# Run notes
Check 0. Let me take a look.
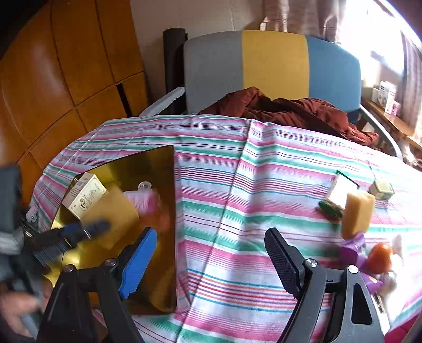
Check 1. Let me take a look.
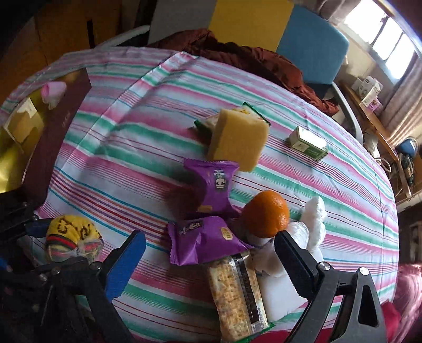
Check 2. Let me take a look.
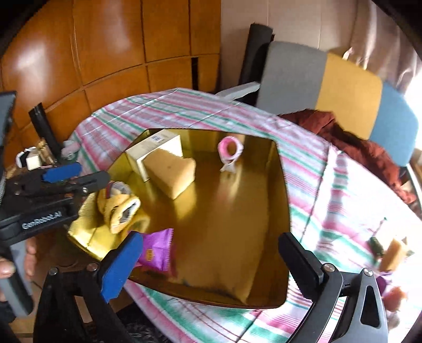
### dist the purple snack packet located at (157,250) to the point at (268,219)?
0.162 m

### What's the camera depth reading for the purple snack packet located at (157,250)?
0.166 m

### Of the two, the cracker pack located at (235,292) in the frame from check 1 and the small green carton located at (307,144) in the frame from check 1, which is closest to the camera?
the cracker pack

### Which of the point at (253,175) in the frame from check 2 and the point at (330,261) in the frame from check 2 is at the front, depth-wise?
the point at (330,261) in the frame from check 2

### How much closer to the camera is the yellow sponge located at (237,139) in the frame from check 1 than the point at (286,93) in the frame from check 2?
0.632 m

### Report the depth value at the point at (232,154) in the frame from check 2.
0.272 m

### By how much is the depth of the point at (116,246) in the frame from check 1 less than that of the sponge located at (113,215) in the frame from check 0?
0.049 m

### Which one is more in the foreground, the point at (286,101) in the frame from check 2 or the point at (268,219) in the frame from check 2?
the point at (268,219) in the frame from check 2

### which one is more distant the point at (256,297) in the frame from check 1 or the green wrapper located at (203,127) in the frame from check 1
the green wrapper located at (203,127) in the frame from check 1

